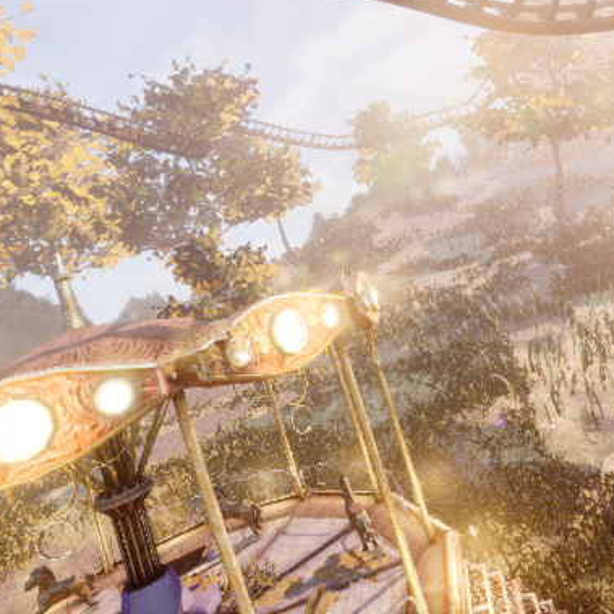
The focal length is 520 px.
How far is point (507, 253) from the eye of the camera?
3260 cm

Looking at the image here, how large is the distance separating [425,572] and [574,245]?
26509 millimetres

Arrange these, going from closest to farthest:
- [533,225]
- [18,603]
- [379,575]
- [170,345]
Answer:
[170,345]
[379,575]
[18,603]
[533,225]

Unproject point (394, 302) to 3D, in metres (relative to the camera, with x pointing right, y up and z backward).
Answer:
(5.16, 0.40, -29.98)

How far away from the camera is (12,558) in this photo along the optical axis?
1399cm

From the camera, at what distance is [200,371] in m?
4.04

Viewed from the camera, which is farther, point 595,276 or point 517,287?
point 517,287

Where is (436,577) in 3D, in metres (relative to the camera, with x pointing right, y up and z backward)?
(1.62, -3.26, -6.73)

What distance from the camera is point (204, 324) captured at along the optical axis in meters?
7.25

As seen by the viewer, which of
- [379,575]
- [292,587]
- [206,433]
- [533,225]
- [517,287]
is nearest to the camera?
[379,575]

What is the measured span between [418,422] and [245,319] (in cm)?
1240

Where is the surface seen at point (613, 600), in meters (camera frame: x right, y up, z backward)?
(4.08, -3.83, -7.11)

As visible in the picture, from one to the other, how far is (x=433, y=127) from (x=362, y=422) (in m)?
45.3

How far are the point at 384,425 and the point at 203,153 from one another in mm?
25667

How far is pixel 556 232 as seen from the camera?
32.0 metres

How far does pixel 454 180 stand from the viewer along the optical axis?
64.3m

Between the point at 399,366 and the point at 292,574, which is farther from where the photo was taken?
the point at 399,366

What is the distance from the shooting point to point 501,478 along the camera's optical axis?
1021 centimetres

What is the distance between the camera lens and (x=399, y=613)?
6.48 meters

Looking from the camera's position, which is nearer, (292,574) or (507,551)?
(292,574)

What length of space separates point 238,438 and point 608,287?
620 inches

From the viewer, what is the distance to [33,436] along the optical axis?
142 inches

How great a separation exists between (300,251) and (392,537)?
4754 centimetres
